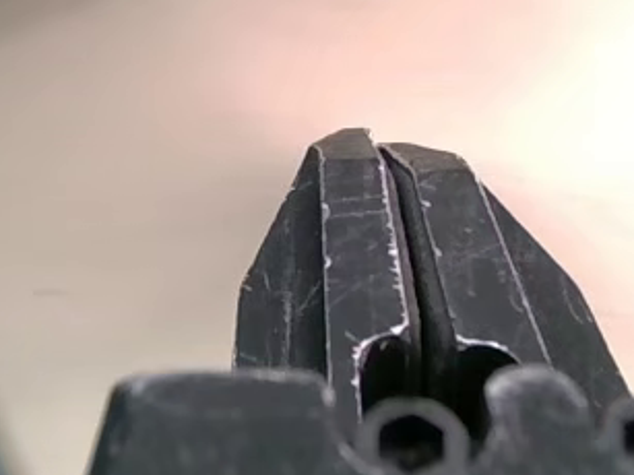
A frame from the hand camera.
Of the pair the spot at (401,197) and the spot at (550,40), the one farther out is the spot at (550,40).
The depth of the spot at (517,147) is 0.114 m.
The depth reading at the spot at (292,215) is 0.079 m.
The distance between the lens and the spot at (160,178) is 0.115 m.
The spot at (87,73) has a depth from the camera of 0.118 m.
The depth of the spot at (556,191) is 0.113 m.
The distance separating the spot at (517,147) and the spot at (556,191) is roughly 0.008 m.
